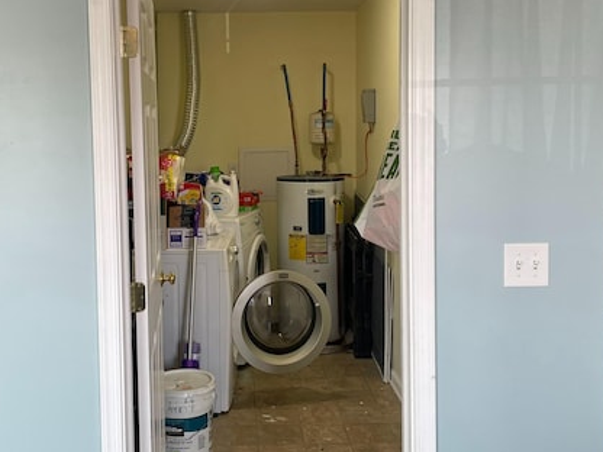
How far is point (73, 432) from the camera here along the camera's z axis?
187 cm

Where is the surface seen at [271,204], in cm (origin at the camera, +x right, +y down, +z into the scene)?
(-23, -16, 524)

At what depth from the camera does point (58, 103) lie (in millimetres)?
1753

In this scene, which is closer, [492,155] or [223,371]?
[492,155]

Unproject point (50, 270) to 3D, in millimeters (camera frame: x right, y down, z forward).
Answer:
(-672, 119, 1811)

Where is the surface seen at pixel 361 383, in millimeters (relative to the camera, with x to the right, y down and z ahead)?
(337, 894, 4068)

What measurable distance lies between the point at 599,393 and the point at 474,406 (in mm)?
336

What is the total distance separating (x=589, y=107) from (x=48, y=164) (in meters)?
1.44

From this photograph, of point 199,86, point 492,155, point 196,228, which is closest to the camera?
point 492,155

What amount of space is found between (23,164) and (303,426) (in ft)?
7.18

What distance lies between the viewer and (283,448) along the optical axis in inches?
128

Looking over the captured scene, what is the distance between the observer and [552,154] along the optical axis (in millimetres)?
1898

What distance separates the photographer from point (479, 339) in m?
1.95

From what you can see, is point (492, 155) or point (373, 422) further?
point (373, 422)

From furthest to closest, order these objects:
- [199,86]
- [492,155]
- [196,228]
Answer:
[199,86] > [196,228] > [492,155]

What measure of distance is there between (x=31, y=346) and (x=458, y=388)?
117 cm

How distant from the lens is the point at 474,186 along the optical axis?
1.89 meters

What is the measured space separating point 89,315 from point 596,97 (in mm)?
1463

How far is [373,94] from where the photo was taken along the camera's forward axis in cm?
442

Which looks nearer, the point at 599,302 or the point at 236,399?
the point at 599,302

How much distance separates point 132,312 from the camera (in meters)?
1.98

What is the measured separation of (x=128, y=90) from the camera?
1.95 m

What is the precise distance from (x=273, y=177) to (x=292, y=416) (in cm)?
211
